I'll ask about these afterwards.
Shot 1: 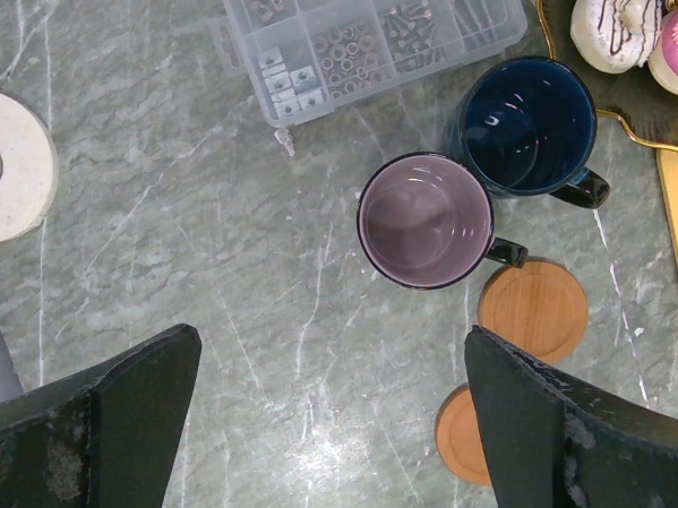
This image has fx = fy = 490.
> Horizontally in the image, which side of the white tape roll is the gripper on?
right
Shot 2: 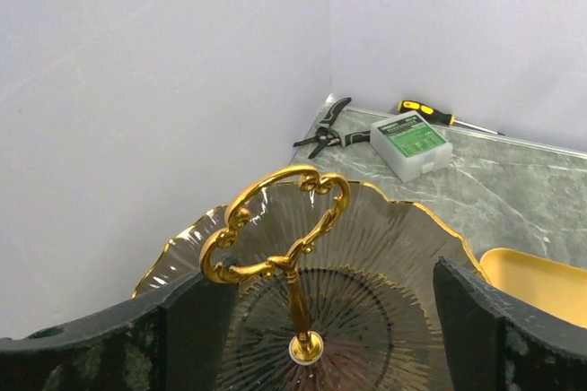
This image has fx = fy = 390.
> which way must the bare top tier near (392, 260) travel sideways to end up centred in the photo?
left
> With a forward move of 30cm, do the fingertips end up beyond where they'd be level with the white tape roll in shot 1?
yes
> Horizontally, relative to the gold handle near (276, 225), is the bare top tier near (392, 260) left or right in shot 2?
right
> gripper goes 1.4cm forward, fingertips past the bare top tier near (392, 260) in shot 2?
no
